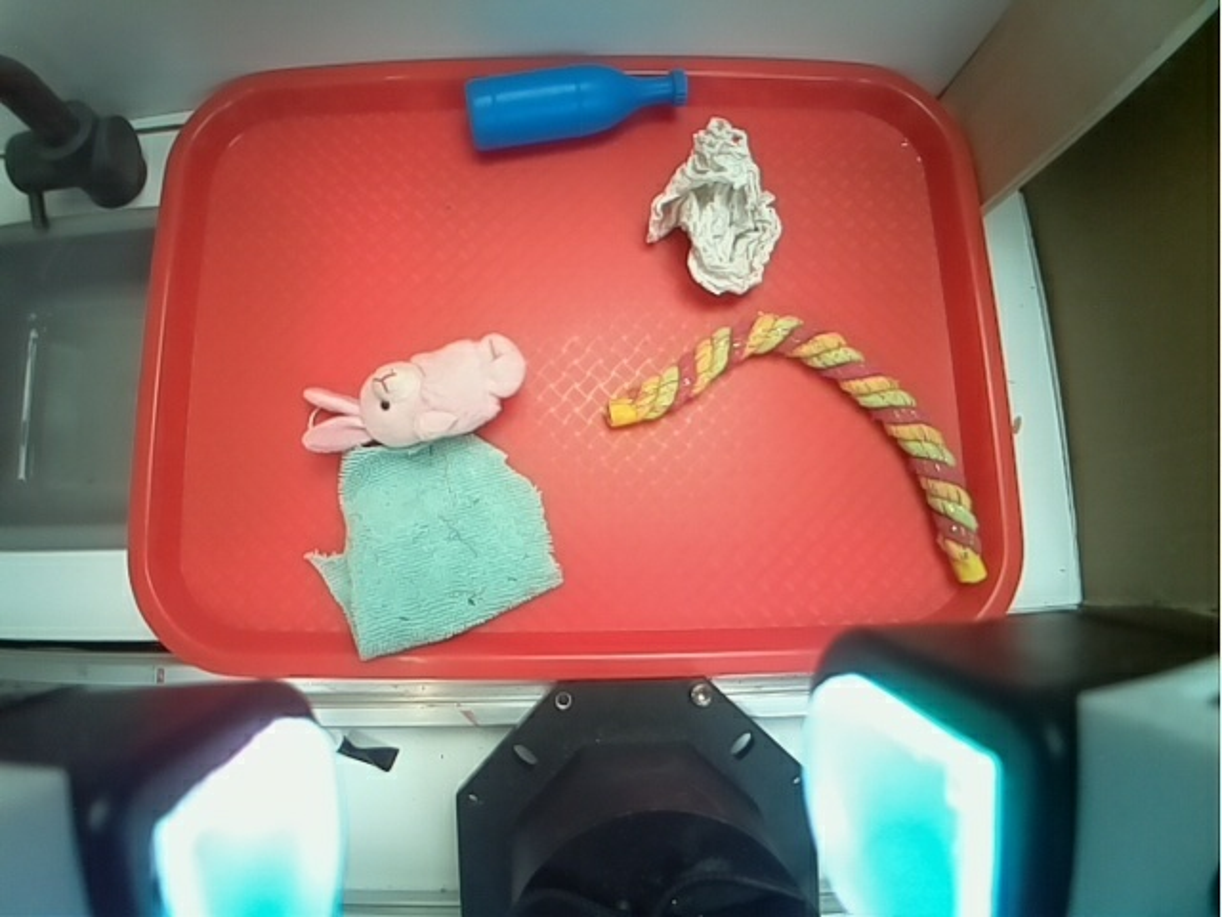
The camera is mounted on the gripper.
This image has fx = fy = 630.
Suppose I mirror this picture across its horizontal axis. Would the pink plush bunny at column 422, row 396 then appear on the right or left?
Left.
To put the red tray at column 228, row 556 dead centre, is aiming the camera a bit more to the right the correct fix?
No.
